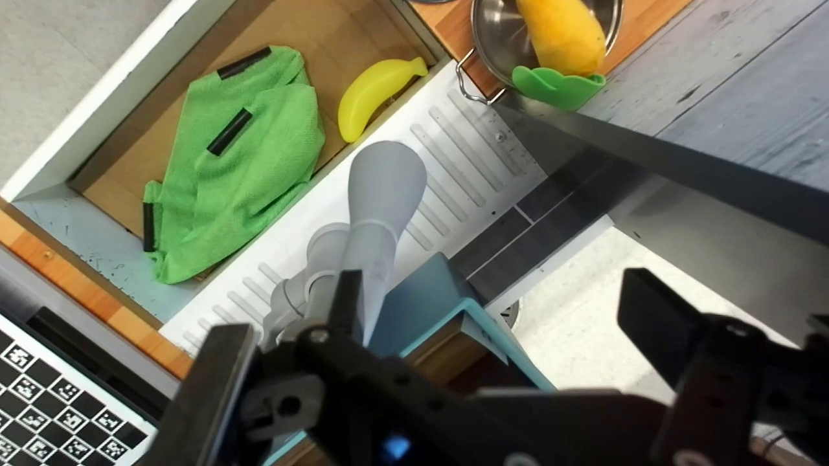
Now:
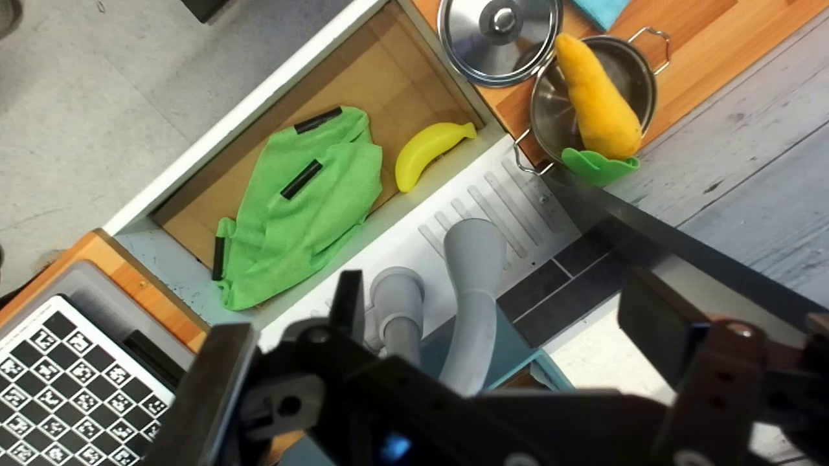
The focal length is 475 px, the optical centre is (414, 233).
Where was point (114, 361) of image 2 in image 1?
[13, 342]
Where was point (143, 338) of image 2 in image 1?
[51, 316]
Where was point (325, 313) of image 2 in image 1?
[259, 280]
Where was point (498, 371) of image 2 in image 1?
[419, 328]
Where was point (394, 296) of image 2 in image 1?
[325, 254]
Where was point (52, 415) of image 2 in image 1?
out of view
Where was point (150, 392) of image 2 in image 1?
[58, 375]
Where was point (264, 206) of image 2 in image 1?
[193, 166]
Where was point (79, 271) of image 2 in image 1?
out of view
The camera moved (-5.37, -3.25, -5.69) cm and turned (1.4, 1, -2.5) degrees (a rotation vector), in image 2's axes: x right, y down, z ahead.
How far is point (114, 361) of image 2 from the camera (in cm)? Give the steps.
Same point in image 1: (13, 342)
Lens distortion: small
Without the rotation = (13, 342) rotated by (-1.4, -1, 2.5) degrees = (-8, 338)
Disparity in x = -8 − 114 = -122 px
Pixels from centre = -8 − 414 = -422 px
Depth = (focal length × move right − pixels from centre × move ahead) / disparity = (475 × (-5.37) − (-422) × (-5.69)) / (-122) = (-2550.75 − 2401.18) / (-122) = -4951.93 / (-122) = 40.6 cm
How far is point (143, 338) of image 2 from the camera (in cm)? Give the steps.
Same point in image 1: (51, 316)
Lens distortion: small
Without the rotation = (51, 316) rotated by (-1.4, -1, 2.5) degrees = (33, 313)
Disparity in x = 33 − 143 = -110 px
Pixels from centre = 33 − 414 = -381 px
Depth = (focal length × move right − pixels from centre × move ahead) / disparity = (475 × (-5.37) − (-381) × (-5.69)) / (-110) = (-2550.75 − 2167.89) / (-110) = -4718.64 / (-110) = 42.9 cm
